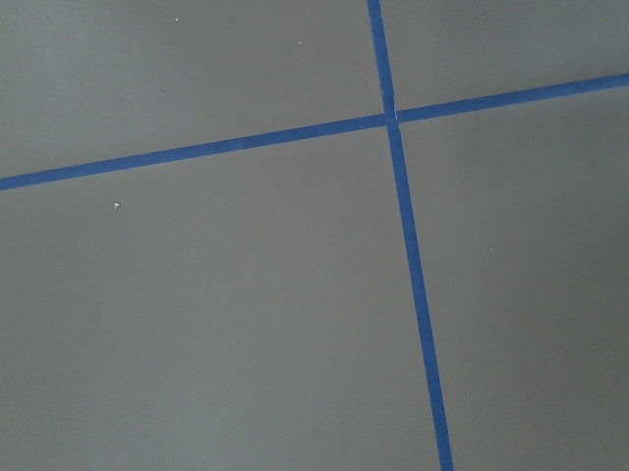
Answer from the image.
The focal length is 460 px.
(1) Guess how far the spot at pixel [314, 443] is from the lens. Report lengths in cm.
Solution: 36.9 cm.
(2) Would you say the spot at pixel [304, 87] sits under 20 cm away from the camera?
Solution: No.
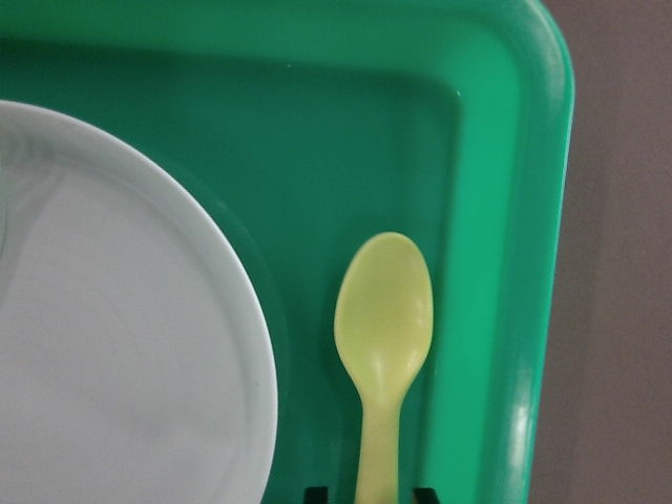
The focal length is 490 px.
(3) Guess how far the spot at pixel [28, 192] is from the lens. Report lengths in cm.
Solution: 16.2 cm.
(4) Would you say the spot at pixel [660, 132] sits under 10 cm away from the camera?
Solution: No.
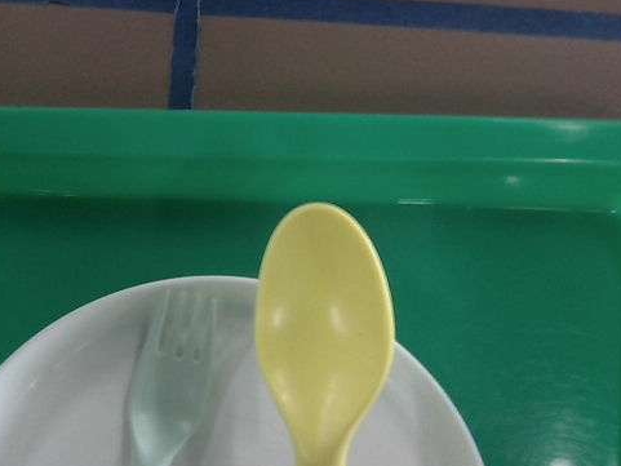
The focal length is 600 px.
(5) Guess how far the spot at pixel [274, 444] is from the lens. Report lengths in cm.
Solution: 20.5 cm.
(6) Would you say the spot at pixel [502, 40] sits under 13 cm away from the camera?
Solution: No.
